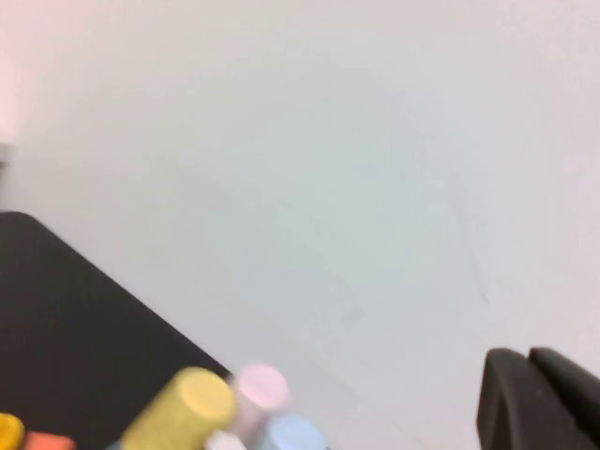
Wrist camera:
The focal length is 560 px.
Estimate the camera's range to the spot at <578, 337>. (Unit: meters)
0.515 metres
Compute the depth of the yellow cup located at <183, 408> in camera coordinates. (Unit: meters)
0.425 metres
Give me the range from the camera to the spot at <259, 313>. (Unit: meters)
0.670 metres
